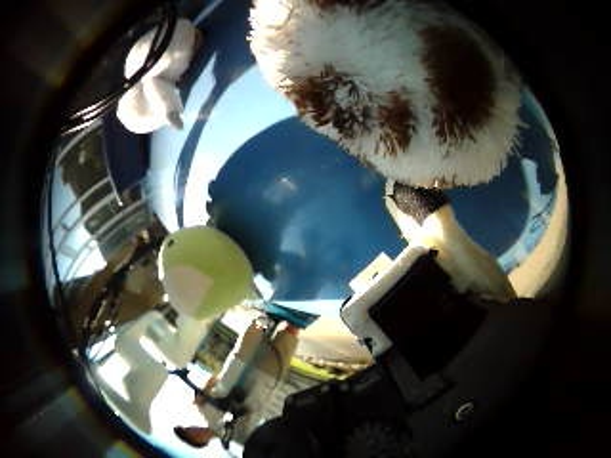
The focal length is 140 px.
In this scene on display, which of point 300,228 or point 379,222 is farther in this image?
point 300,228

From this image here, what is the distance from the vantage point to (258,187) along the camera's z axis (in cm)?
12.5

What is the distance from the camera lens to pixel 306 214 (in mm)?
121

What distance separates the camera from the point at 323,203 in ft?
0.358

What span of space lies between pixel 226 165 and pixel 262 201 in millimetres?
52

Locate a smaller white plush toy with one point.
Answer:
(153, 77)

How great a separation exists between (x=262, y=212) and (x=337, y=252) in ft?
0.267

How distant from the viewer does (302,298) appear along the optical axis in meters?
0.211

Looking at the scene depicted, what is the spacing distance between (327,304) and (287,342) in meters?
0.846

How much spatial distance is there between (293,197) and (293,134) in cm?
4.8

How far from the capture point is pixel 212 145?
118mm

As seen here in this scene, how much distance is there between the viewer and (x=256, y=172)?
11.7 cm

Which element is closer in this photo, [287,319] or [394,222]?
[394,222]

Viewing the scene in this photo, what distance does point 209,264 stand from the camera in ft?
0.444

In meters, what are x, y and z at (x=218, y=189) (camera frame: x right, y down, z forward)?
(-0.099, -0.041, 0.149)

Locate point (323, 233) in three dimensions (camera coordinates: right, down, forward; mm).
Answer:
(16, 7, 125)

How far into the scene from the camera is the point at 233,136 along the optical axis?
0.344 feet

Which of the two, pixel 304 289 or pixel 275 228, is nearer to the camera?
pixel 275 228
